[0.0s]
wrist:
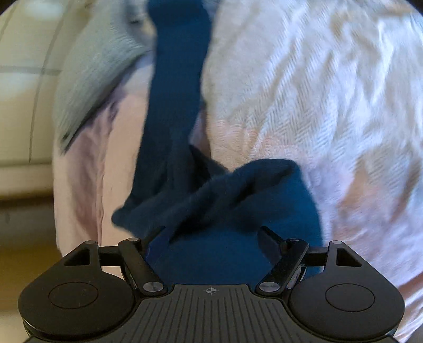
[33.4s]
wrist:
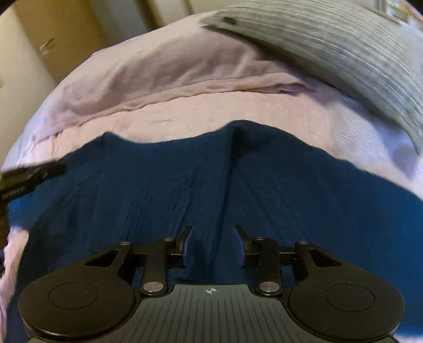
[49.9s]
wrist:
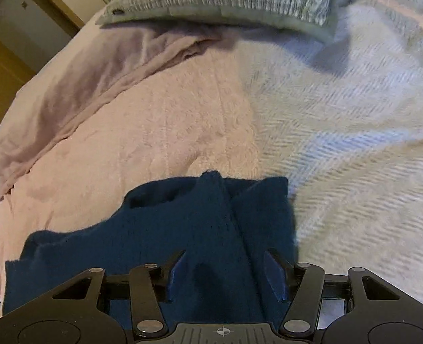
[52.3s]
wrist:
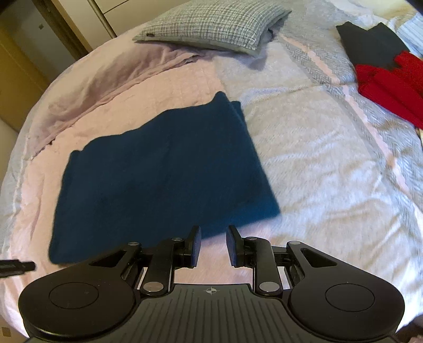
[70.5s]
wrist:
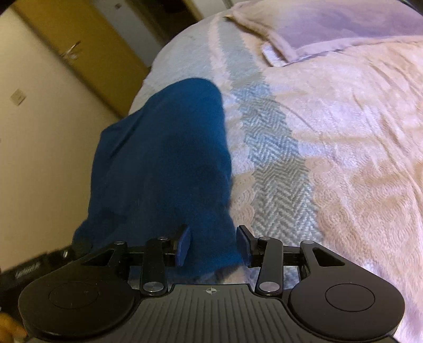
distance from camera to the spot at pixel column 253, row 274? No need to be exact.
16 centimetres
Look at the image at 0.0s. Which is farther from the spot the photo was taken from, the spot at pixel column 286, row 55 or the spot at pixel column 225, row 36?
The spot at pixel column 225, row 36
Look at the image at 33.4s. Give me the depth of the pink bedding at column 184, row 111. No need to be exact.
31 centimetres
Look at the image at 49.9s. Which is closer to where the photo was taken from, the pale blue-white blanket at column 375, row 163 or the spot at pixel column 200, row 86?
The pale blue-white blanket at column 375, row 163
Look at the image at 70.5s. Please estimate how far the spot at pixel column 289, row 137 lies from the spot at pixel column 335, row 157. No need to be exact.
7 centimetres
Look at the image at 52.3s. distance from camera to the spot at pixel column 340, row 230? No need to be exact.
22 centimetres
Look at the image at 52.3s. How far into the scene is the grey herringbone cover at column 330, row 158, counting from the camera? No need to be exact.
27 centimetres
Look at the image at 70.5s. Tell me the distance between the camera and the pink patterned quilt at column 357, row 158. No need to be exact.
18 centimetres
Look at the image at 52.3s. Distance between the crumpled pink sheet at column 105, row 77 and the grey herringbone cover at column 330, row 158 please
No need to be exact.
66 centimetres
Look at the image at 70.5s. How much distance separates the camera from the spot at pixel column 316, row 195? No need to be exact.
18 centimetres
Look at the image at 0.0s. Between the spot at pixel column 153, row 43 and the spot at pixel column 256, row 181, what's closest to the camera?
The spot at pixel column 256, row 181
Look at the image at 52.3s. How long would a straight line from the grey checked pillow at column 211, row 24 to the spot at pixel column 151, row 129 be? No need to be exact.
33 centimetres
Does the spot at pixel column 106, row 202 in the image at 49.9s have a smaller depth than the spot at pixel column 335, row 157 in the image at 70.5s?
No
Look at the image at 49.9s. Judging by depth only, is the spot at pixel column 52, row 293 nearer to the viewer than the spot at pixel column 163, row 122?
Yes
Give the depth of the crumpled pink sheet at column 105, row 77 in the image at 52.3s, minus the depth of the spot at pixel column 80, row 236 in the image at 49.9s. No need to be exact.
28 centimetres
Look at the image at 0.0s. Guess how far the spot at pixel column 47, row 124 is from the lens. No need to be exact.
133 centimetres
